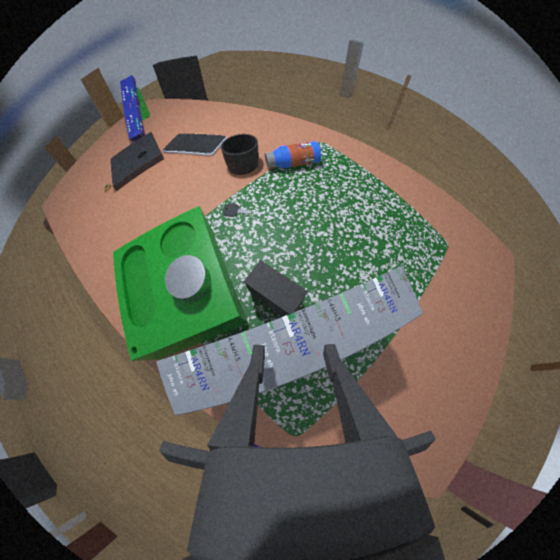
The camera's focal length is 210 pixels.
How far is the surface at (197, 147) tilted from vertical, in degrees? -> About 89°
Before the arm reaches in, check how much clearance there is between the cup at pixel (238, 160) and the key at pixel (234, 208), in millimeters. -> About 74 mm
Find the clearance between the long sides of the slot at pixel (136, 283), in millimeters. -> About 46 mm
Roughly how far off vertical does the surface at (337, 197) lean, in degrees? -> About 90°
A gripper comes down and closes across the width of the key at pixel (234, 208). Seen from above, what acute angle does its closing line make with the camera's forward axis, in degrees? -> About 12°
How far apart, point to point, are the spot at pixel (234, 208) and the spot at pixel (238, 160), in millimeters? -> About 91 mm
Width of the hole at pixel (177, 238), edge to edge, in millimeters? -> About 53 mm
